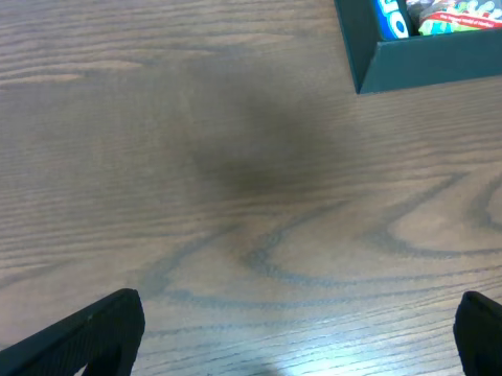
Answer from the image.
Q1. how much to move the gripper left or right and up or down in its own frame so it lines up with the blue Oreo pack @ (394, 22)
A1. Right 8.9 centimeters, up 7.3 centimeters

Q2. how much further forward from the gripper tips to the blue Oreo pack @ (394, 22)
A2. 27.1 centimeters

